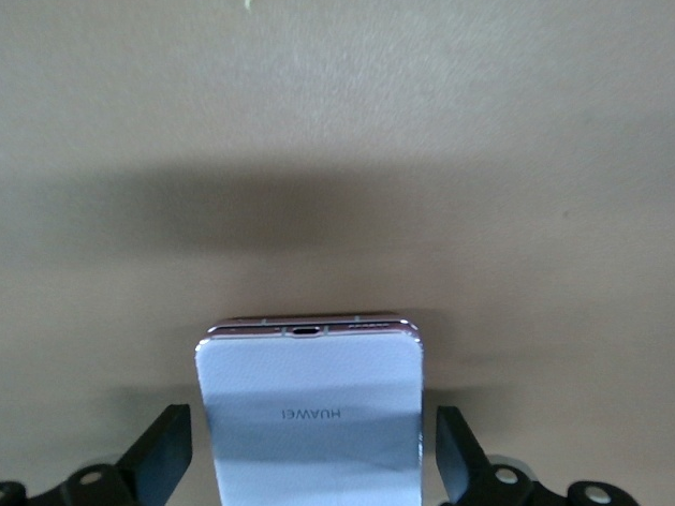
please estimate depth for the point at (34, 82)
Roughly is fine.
12 cm
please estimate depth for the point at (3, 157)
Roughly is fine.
12 cm
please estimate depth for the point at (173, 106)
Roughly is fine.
12 cm
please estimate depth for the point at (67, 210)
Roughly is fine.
13 cm
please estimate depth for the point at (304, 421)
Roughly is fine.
14 cm
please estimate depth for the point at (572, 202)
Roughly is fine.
13 cm
